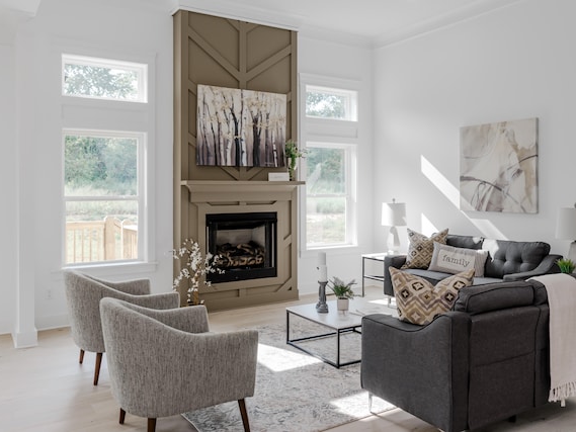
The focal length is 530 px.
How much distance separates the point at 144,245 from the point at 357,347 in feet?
8.78

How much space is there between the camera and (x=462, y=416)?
2683 mm

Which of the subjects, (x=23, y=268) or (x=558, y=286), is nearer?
(x=558, y=286)

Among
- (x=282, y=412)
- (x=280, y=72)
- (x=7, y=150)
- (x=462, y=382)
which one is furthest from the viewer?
(x=280, y=72)

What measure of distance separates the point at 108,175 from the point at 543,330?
449 cm

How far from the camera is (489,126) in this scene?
5839mm

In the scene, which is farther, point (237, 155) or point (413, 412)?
point (237, 155)

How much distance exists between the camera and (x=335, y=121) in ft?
23.6

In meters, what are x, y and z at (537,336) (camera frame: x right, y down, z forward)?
(1.41, 0.68, 2.97)

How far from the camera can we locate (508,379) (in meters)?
2.87

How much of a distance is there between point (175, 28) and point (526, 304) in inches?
186

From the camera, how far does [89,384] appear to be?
3821mm

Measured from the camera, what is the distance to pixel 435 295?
9.73 ft

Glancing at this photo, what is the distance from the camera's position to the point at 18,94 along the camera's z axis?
4.75 m

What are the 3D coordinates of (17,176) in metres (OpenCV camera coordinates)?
(-2.40, -0.35, 4.79)

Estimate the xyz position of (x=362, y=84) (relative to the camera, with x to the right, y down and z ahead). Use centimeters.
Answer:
(105, -184, 741)

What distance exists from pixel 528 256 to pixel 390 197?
248cm

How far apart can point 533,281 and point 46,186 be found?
451 cm

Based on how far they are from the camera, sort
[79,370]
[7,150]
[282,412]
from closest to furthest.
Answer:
1. [282,412]
2. [79,370]
3. [7,150]

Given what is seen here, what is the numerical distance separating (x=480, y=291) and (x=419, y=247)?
3.22 metres

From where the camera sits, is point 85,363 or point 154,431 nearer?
point 154,431

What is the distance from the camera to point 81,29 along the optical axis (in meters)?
5.45

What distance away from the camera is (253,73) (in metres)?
6.34
